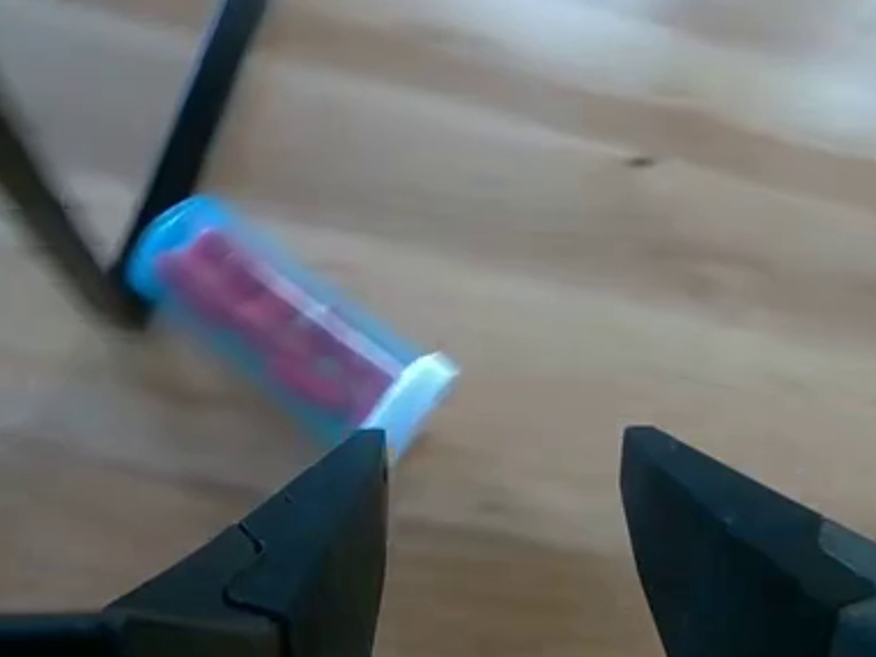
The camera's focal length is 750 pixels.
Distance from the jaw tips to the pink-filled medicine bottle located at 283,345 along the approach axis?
Looks like 0.031 meters.
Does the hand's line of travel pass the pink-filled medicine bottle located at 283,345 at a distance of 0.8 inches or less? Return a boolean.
false
